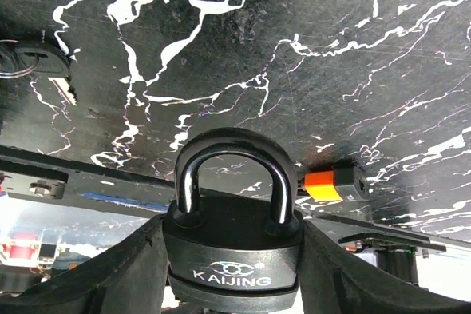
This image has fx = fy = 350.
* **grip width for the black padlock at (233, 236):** 5.3 cm
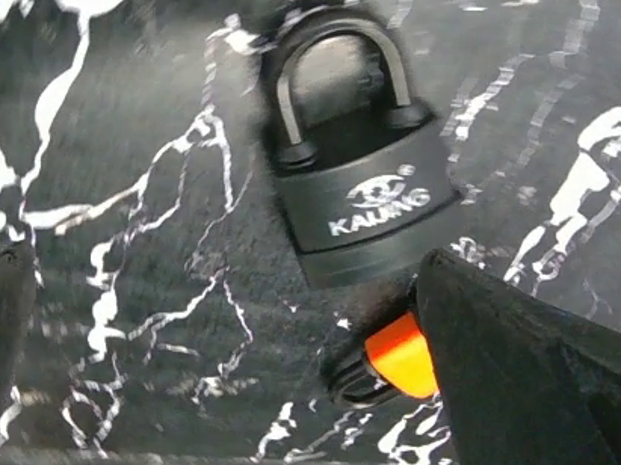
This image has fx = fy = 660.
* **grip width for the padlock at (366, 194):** 5.3 cm
